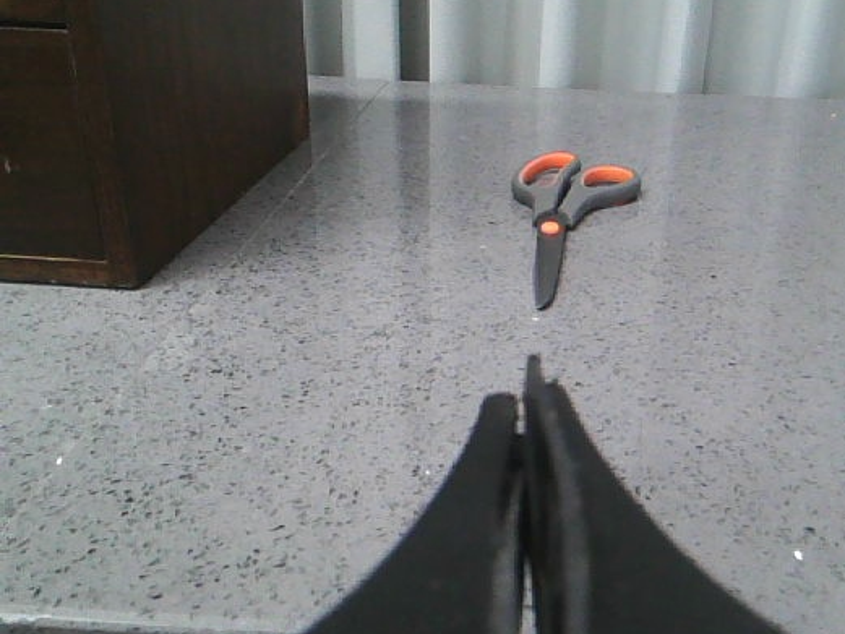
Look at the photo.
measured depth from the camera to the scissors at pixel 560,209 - 0.45 m.
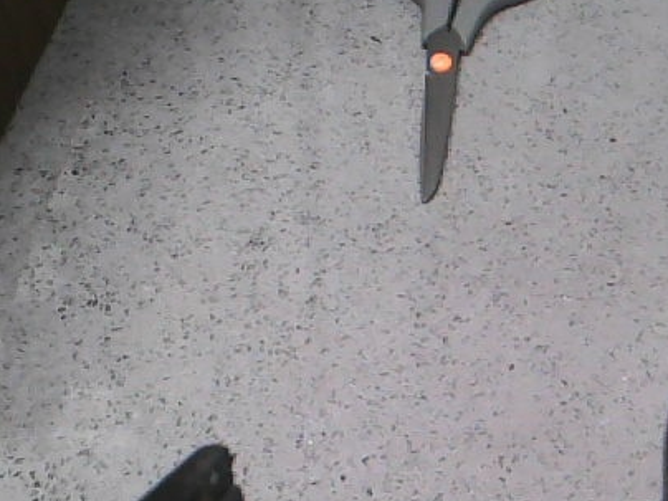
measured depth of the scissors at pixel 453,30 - 0.40 m.
